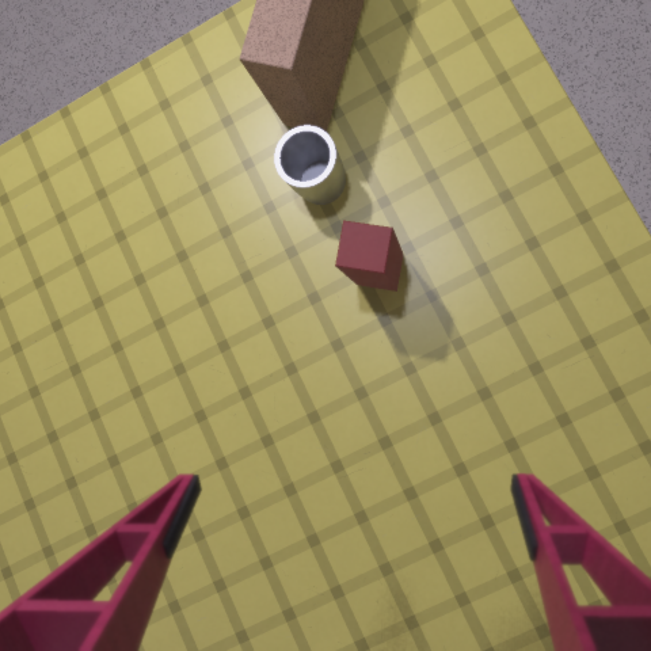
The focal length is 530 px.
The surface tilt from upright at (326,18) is 0°.
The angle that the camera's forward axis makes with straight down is 14°.
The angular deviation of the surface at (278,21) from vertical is 90°.
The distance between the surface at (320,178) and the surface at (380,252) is 0.10 metres.
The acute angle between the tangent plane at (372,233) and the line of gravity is 90°.
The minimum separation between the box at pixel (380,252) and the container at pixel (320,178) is 0.05 metres.
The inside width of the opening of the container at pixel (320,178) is 0.04 metres.
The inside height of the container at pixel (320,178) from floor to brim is 0.06 metres.
